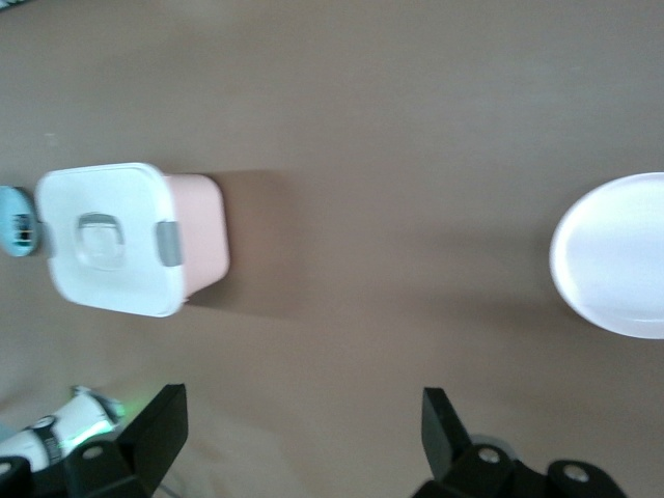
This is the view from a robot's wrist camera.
[INFO] the lidded box at [105, 239] observed depth: 0.647 m
[INFO] depth to the surface at [214, 481]: 0.889 m
[INFO] the surface at [354, 403] depth value: 0.671 m
